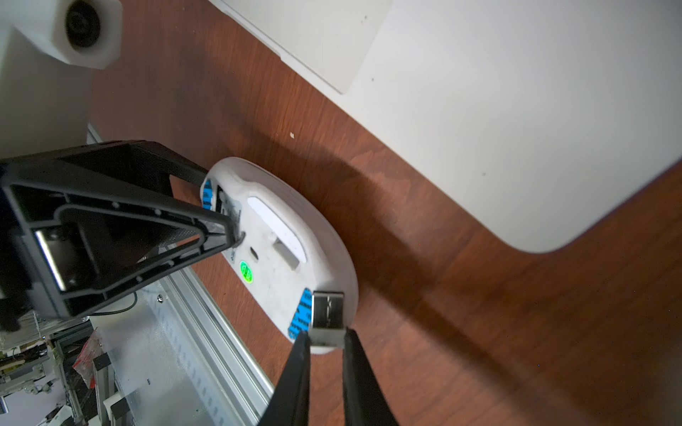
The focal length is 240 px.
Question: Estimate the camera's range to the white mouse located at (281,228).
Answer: 0.10 m

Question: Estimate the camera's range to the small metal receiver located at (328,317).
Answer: 0.09 m

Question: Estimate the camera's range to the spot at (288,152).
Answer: 0.14 m

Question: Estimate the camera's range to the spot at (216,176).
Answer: 0.13 m

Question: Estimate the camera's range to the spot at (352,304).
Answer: 0.10 m

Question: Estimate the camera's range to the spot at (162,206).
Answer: 0.11 m

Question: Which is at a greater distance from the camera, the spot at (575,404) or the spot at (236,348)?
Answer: the spot at (236,348)

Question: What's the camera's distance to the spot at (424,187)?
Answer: 0.10 m

